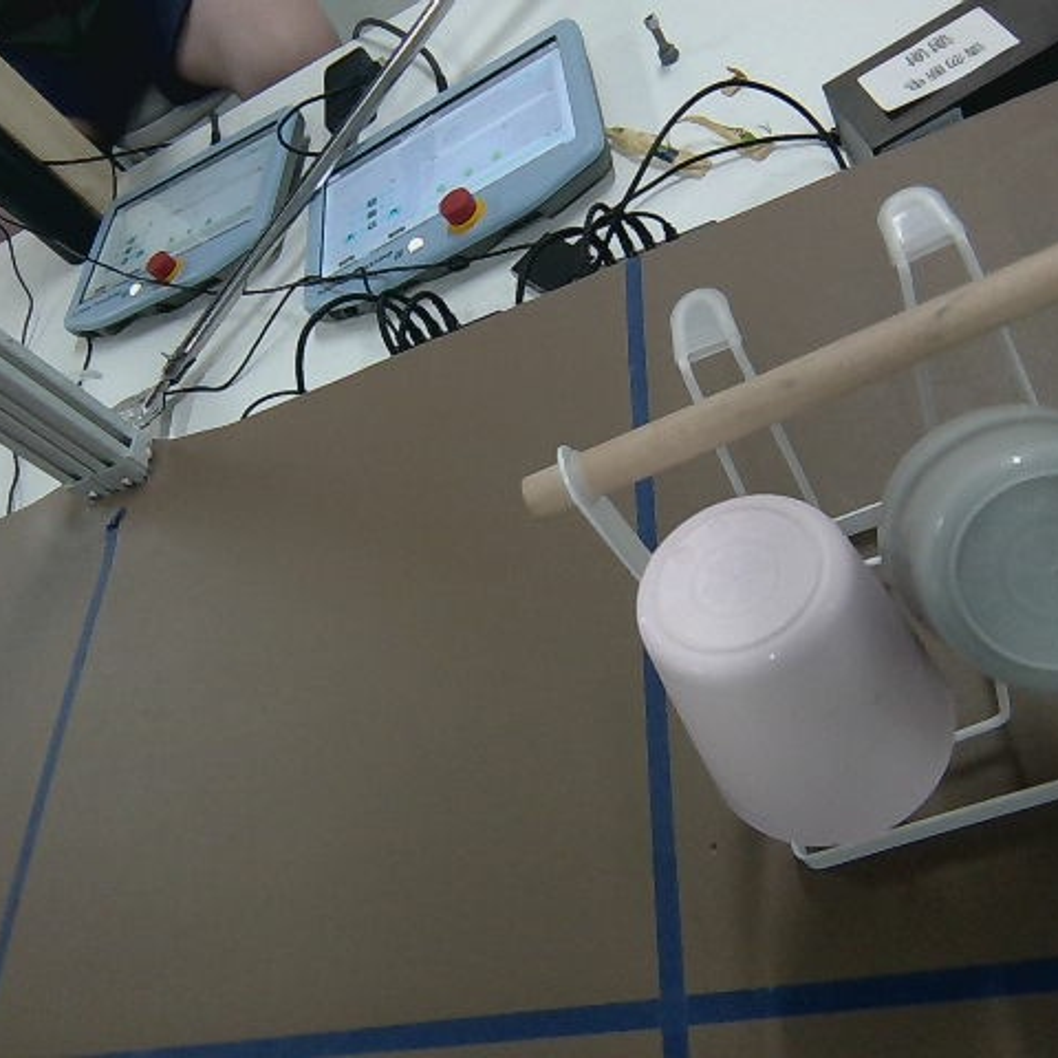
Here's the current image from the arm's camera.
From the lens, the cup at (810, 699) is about 24.6 cm away.
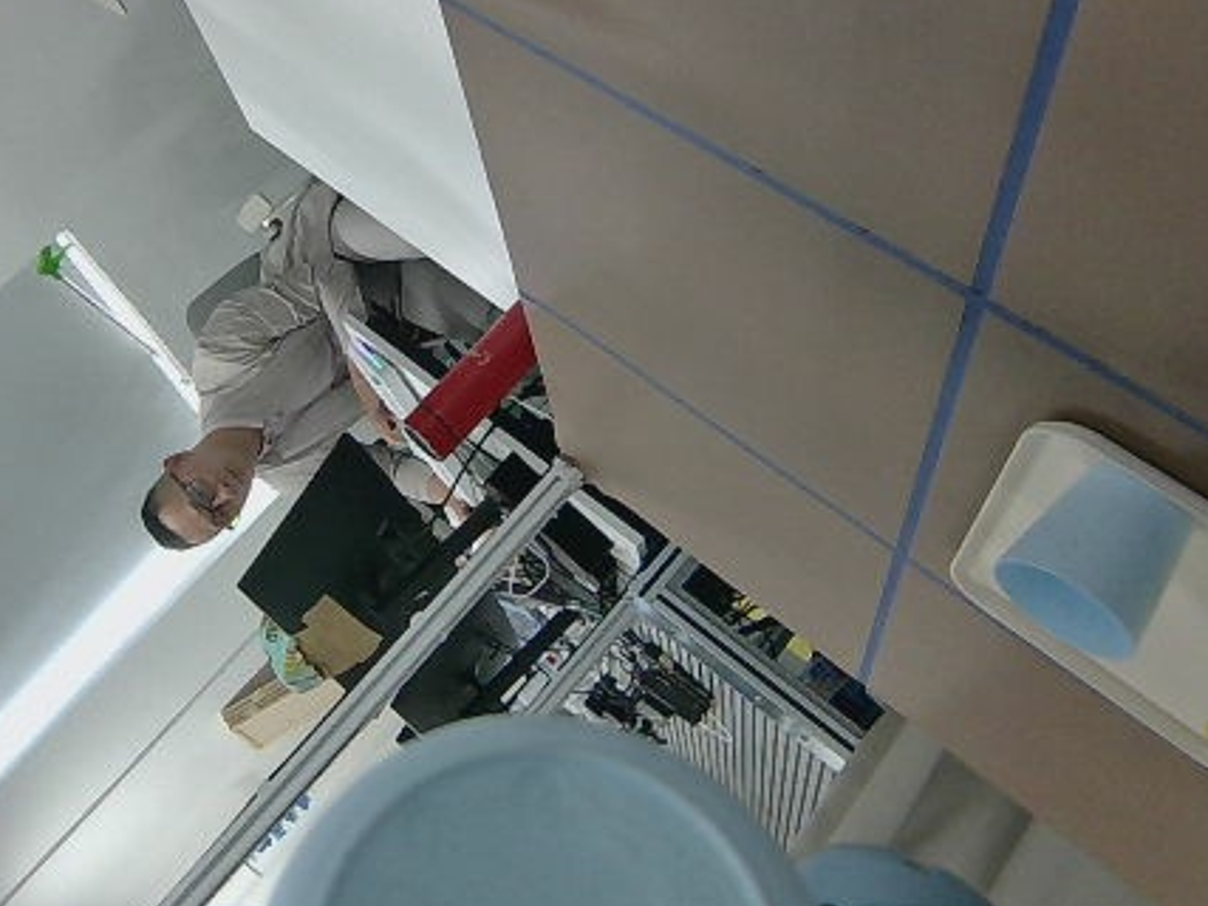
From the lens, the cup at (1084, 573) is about 66.0 cm away.
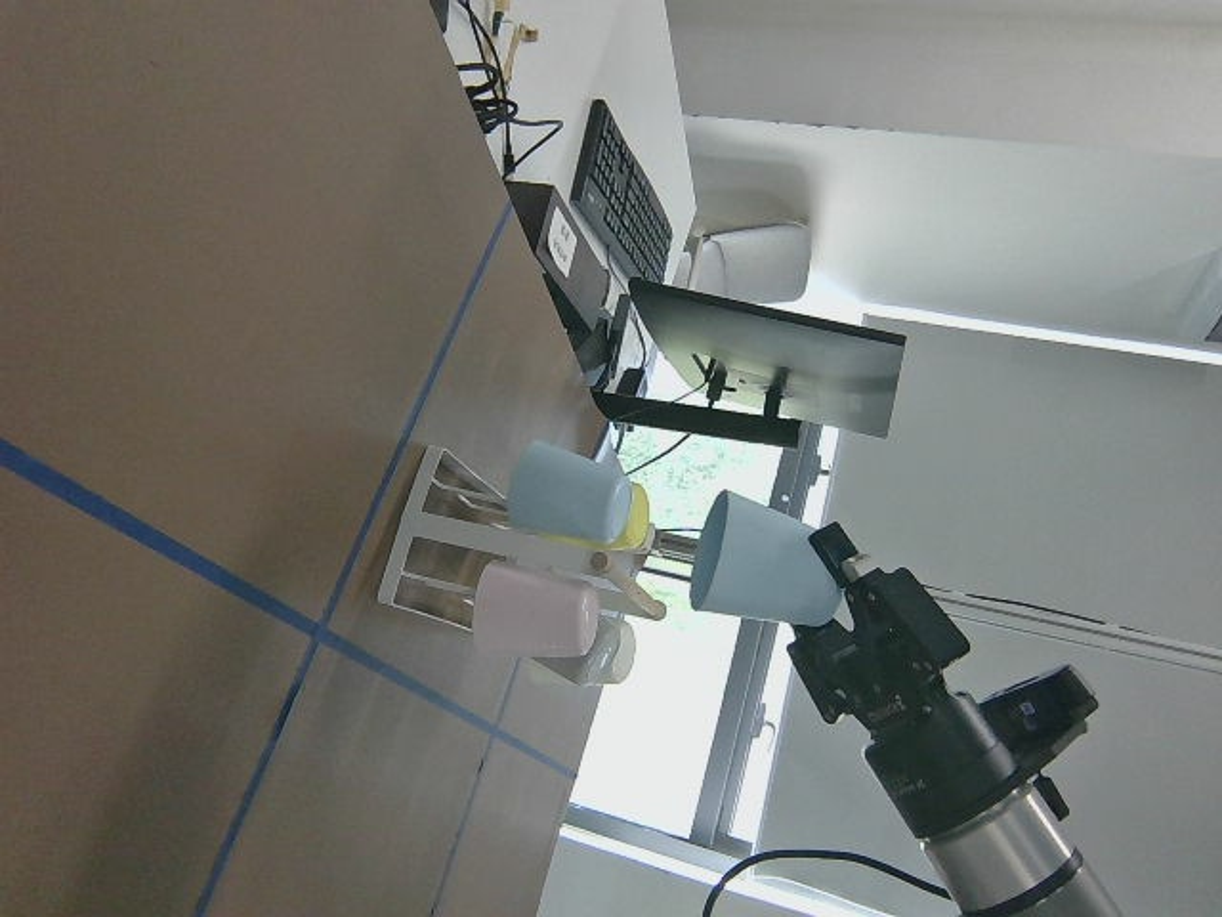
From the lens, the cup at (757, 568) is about 57.1 cm away.
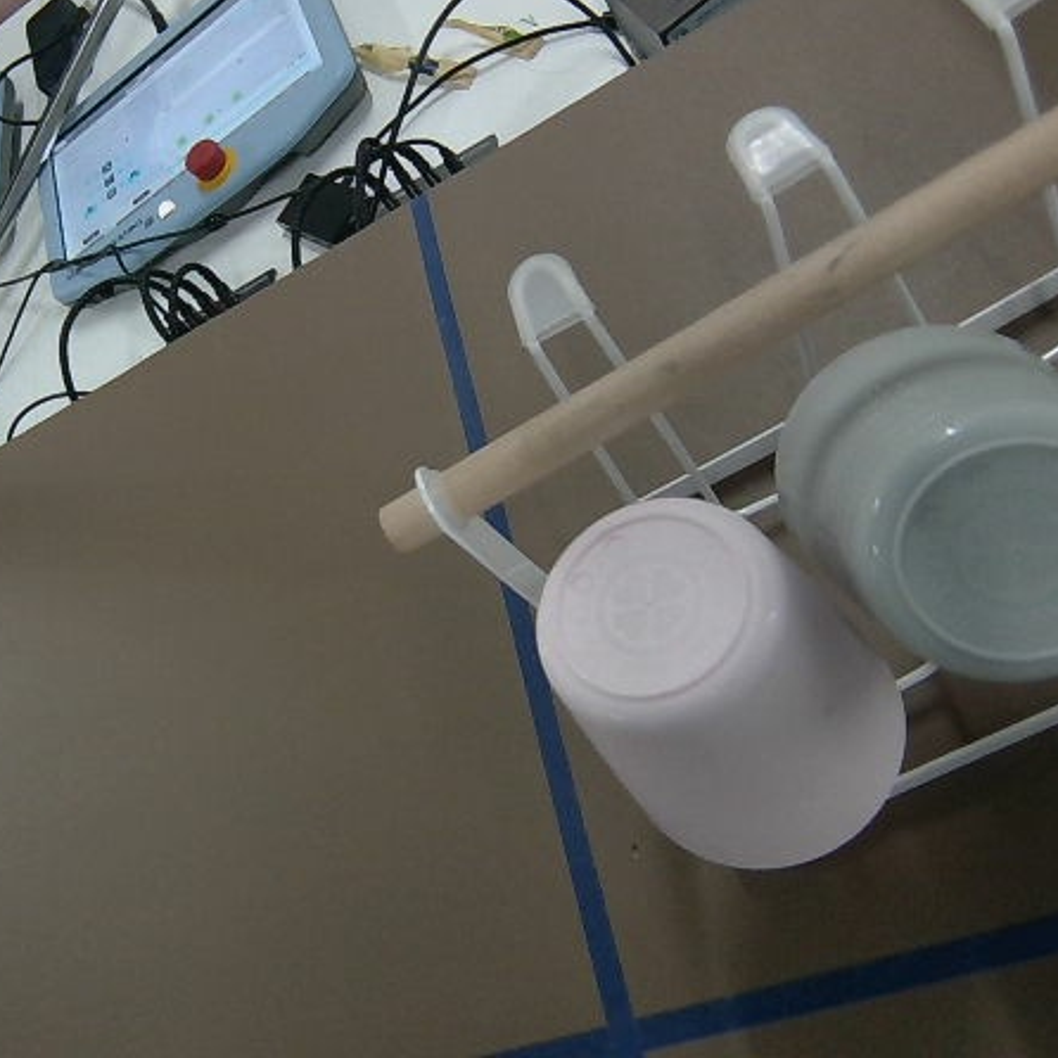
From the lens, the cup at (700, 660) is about 22.8 cm away.
